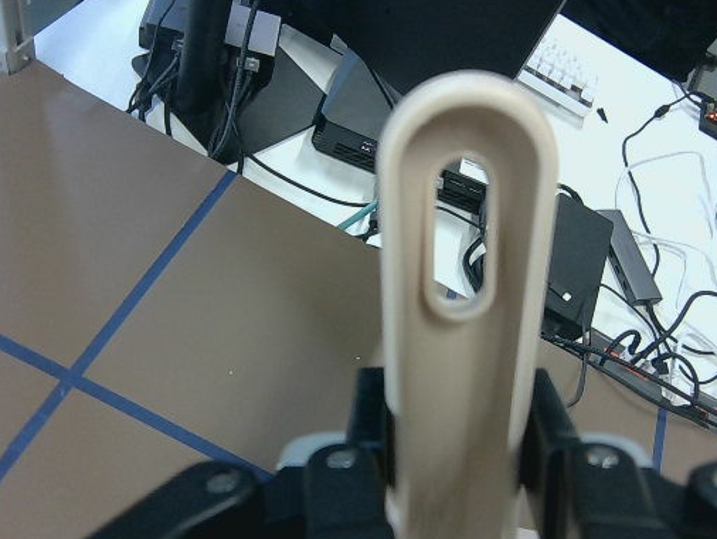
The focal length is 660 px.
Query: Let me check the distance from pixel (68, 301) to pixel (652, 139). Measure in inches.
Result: 33.9 inches.
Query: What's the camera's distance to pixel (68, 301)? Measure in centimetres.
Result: 51.7 centimetres.
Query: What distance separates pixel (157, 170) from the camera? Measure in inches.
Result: 23.7 inches.
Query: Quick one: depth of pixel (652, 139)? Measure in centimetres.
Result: 100.0 centimetres.
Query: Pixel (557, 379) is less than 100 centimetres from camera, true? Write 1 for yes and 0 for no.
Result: 1
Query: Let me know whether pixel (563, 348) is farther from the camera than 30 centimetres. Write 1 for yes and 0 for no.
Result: 1
